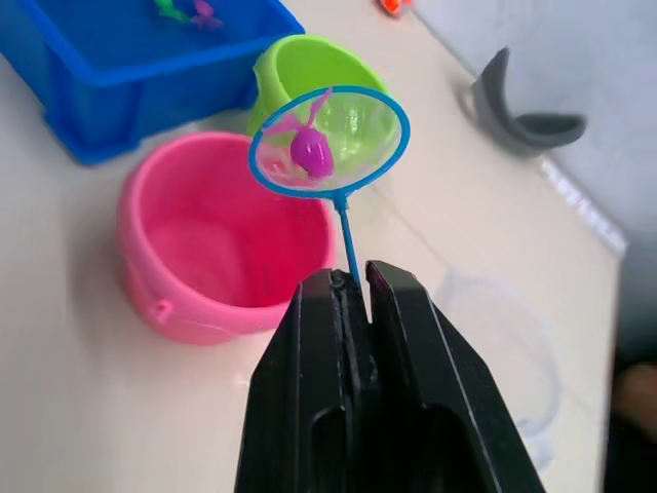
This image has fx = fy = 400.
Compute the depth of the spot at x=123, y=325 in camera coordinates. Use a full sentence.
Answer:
The z-distance from the camera to the spot at x=123, y=325 is 24.6 cm.
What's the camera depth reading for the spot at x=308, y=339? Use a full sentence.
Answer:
The image puts the spot at x=308, y=339 at a depth of 6.4 cm.
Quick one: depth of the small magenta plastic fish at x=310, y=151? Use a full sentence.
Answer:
The distance between the lens and the small magenta plastic fish at x=310, y=151 is 18.6 cm.
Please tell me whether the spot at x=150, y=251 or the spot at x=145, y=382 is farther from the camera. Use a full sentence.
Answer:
For the spot at x=150, y=251 versus the spot at x=145, y=382, the deeper object is the spot at x=145, y=382.
